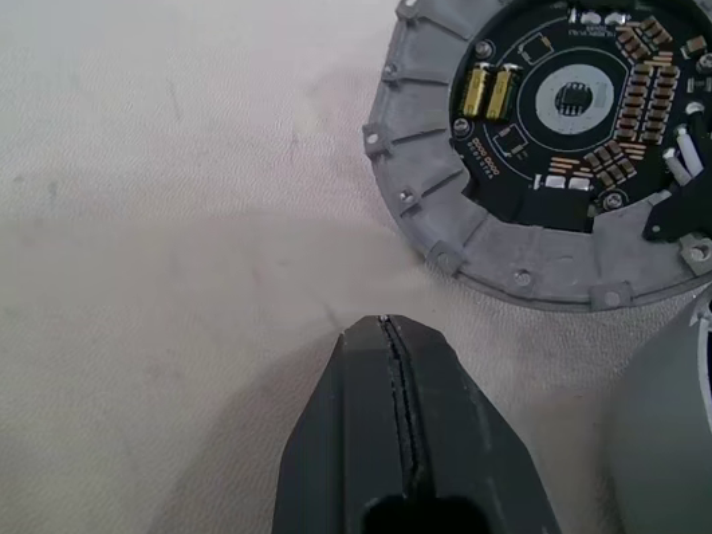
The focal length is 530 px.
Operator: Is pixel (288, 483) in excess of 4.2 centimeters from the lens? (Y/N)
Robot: Y
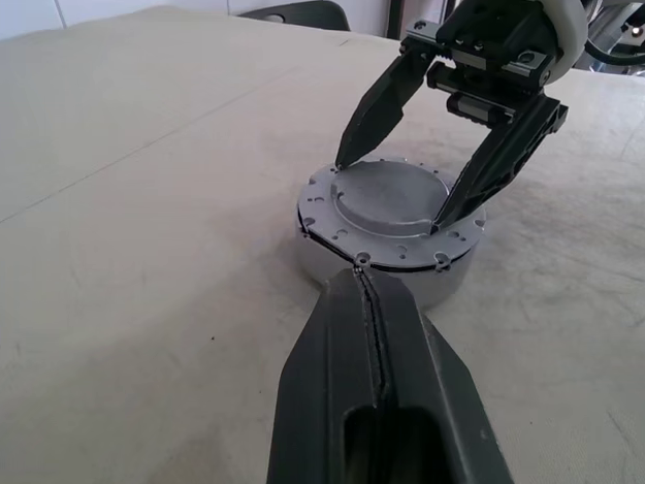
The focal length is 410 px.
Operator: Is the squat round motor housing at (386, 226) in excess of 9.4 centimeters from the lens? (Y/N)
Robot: Y
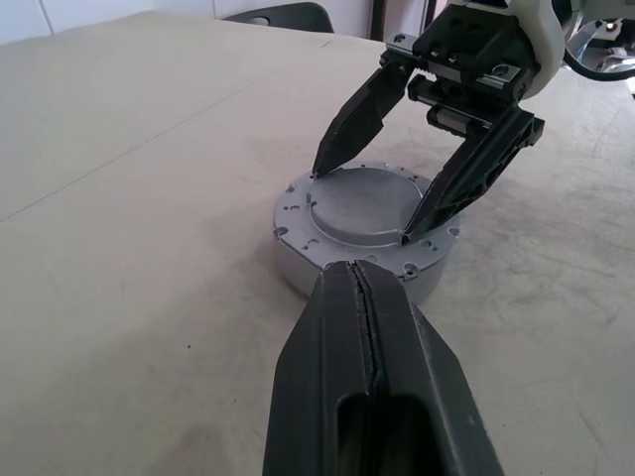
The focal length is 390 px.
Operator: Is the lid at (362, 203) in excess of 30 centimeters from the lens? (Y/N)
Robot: N
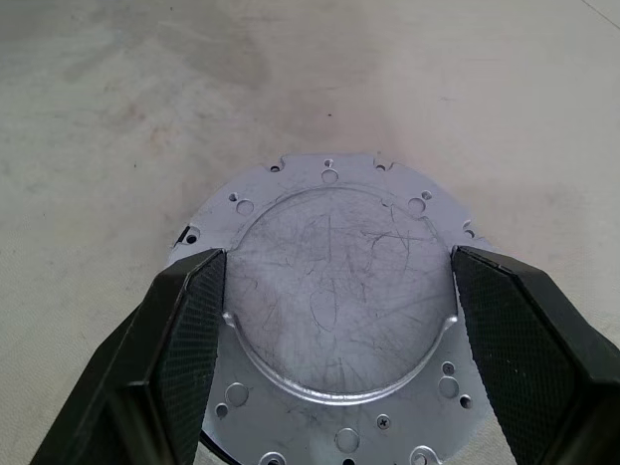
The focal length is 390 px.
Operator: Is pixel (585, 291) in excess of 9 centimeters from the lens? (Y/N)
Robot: Y
